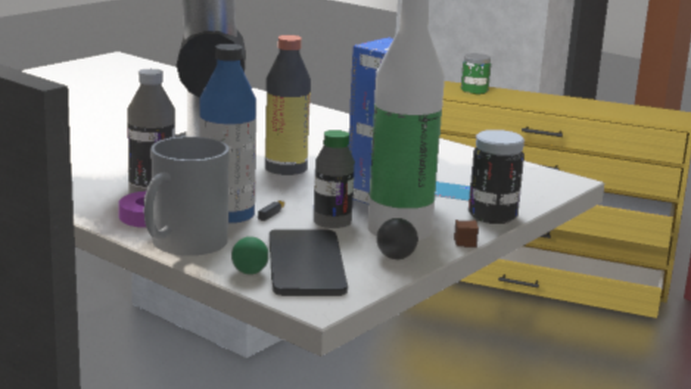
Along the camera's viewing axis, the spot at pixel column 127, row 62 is 1.97 m out.
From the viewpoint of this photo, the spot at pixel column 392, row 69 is 1.20 m away.
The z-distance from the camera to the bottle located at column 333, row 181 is 1.26 m.
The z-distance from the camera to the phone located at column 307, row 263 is 1.17 m.
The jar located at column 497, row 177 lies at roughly 1.29 m from the camera.
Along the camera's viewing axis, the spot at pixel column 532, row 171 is 1.50 m out.
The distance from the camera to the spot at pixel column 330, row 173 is 1.26 m.
